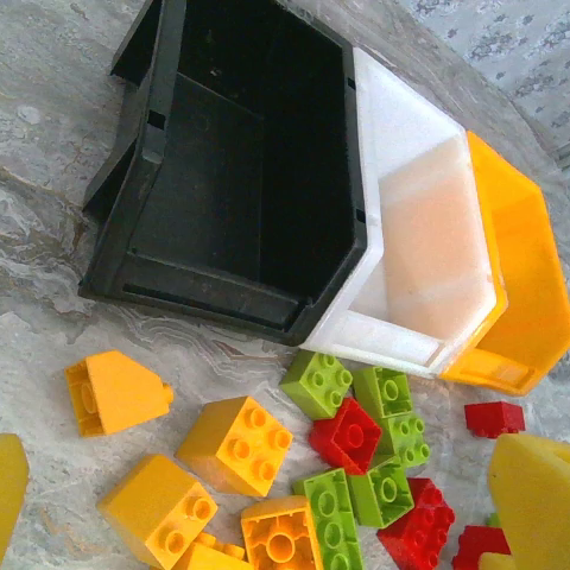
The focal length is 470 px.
Of the two sideways gaps around the orange bin located at (527, 331), is the gap to the left border the larger one? -> Yes.
Which side should I shove the orange bin located at (527, 331) from, left or right, so it slides out of the frame across the closer side edge? -> Left.
